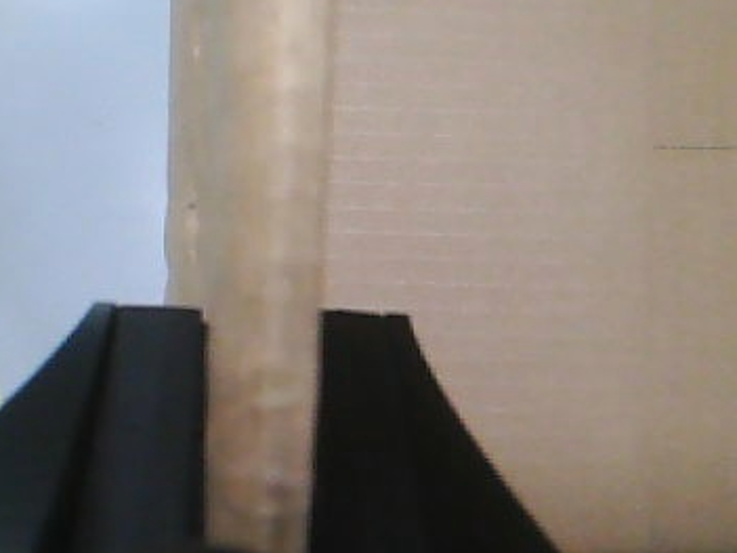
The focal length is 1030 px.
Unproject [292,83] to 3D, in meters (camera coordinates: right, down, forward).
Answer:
(-0.007, -0.018, 0.096)

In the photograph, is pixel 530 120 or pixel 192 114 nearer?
pixel 192 114

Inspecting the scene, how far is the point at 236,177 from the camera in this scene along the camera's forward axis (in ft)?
0.321

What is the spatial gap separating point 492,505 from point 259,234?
0.031m

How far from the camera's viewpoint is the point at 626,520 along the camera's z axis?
13.69 inches

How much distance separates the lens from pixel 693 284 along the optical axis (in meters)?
0.339

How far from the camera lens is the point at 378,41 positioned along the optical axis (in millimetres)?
317

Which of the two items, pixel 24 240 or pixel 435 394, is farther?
pixel 24 240

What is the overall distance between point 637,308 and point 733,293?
0.091 feet

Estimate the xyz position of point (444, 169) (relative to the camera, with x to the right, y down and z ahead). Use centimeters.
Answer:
(2.3, -3.3, 32.2)

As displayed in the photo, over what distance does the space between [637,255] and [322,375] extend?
25.0cm

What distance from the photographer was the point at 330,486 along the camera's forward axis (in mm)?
91

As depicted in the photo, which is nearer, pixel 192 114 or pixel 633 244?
pixel 192 114

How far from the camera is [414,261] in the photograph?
327 millimetres

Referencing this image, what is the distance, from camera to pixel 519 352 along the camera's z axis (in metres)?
0.345

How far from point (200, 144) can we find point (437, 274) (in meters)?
0.222

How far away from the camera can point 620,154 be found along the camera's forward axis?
0.326 m
